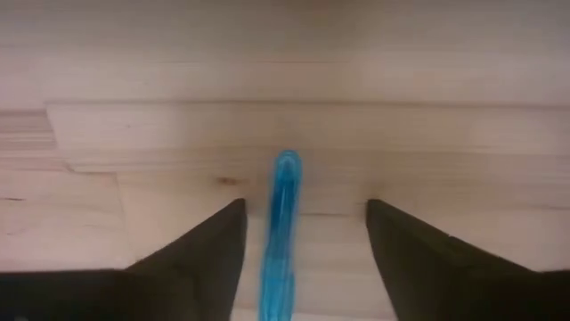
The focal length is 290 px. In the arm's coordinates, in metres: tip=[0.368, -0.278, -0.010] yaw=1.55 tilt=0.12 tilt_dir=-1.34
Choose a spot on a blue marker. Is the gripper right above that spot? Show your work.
Blue marker: at (283, 224)
Spot straight below the gripper: (310, 211)
Gap right in the picture ~ -0.010 m
Gap up in the picture ~ -0.003 m
Picture right, in the arm's axes = (cos(yaw), sin(yaw)) = (cos(1.55), sin(1.55)) = (0.021, 1.000)
Picture up, in the arm's axes = (-sin(yaw), cos(yaw)) = (-1.000, 0.021)
Move = gap right * picture right + gap up * picture up = -0.010 * (0.021, 1.000) + (-0.003) * (-1.000, 0.021) = (0.003, -0.010) m
Target = tip + move = (0.368, -0.278) + (0.003, -0.010) = (0.371, -0.288) m
Length of the move = sqrt(0.003**2 + (-0.010)**2) = 0.010 m
Lined up (within 0.02 m)? 0.010 < 0.02, so yes
